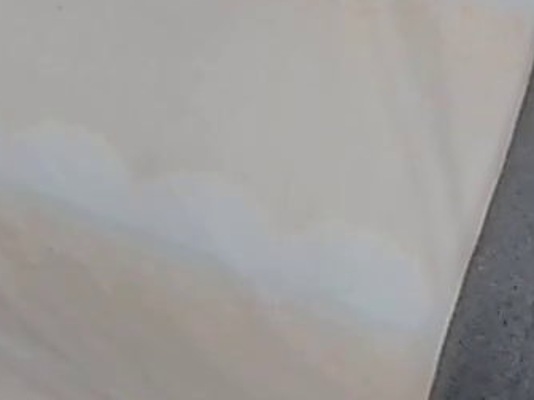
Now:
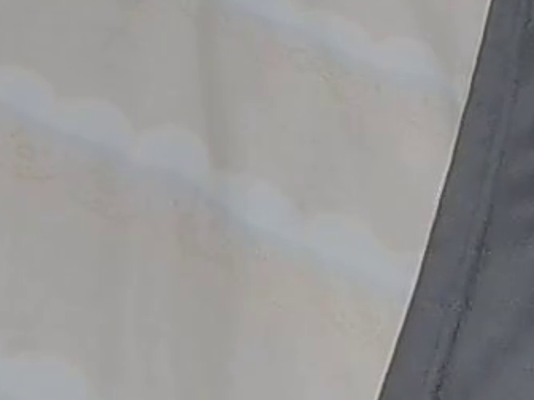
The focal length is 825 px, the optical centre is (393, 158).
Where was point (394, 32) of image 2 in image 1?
out of view
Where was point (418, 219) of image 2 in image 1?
out of view
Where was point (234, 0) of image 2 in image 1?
out of view
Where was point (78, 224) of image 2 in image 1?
out of view
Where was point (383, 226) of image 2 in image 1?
out of view
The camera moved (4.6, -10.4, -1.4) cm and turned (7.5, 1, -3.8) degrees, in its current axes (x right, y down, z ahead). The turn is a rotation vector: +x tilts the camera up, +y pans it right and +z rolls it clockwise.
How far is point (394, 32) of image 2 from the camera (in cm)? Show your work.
In image 1: out of view, so can't triangulate
Depth ~ 29.5 cm
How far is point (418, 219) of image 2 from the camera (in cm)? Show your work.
In image 1: out of view, so can't triangulate
Depth ~ 25.2 cm
